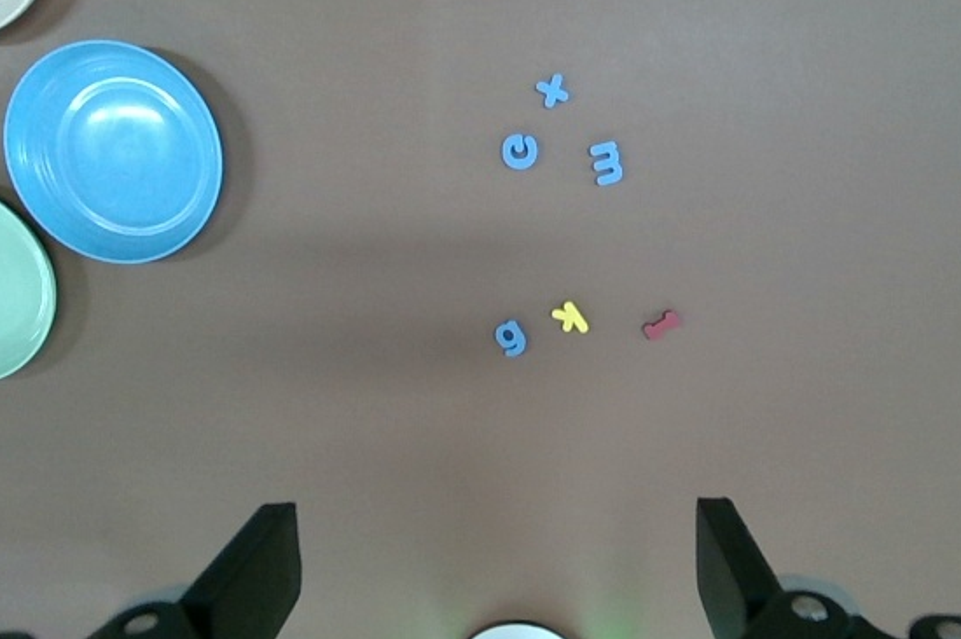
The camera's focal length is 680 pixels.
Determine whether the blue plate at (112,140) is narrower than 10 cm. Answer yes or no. No.
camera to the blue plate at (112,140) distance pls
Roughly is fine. 62 cm.
